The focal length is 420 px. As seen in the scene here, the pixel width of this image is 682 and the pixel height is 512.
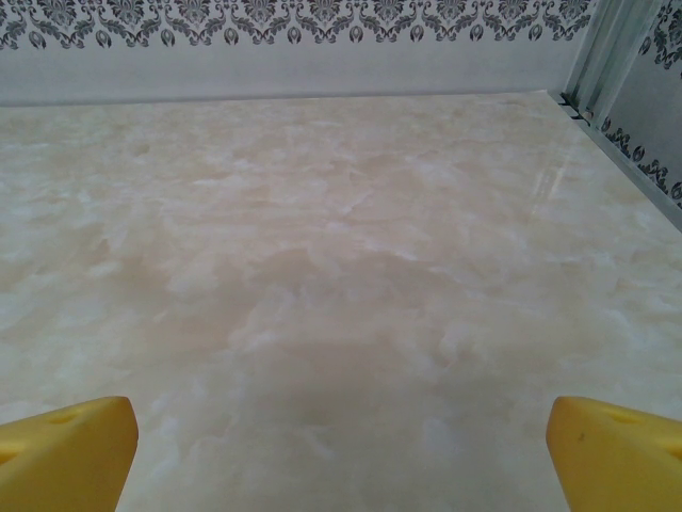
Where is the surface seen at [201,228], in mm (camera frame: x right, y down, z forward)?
(-89, -20, 267)

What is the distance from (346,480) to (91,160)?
30.1 cm

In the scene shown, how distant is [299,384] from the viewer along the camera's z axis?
0.193 m

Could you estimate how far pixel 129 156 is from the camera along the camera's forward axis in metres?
0.327

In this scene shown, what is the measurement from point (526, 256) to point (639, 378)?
8.6cm

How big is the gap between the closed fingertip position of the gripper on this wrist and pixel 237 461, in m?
0.098

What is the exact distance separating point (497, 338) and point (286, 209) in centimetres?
15.4

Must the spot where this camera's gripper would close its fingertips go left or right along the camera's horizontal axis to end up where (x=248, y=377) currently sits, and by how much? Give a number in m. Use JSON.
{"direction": "left", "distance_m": 0.044}

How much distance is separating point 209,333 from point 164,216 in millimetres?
105

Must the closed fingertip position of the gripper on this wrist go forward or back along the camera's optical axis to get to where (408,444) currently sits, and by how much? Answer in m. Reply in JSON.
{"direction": "forward", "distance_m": 0.081}

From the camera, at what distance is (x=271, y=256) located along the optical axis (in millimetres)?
251

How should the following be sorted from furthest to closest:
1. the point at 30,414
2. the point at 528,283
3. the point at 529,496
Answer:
1. the point at 528,283
2. the point at 30,414
3. the point at 529,496

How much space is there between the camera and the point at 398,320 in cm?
21.9

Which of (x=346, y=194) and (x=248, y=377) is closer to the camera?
(x=248, y=377)

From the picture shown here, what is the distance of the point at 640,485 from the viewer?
0.067m

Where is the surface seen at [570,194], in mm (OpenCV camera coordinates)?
(163, -47, 296)

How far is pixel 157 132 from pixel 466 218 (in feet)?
0.862

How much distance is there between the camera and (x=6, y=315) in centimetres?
21.9

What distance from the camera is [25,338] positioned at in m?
0.208

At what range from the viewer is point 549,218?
278 millimetres

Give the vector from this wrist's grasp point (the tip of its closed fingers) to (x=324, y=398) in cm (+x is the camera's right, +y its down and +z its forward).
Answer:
(-0.8, 2.7, 9.5)

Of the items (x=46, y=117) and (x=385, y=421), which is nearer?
(x=385, y=421)

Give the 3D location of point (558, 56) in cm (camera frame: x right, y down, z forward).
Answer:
(22.7, -21.3, 43.3)

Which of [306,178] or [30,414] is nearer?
[30,414]

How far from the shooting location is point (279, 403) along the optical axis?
18.6 cm

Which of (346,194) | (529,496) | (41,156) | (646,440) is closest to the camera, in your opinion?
(646,440)

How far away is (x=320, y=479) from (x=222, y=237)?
0.509 feet
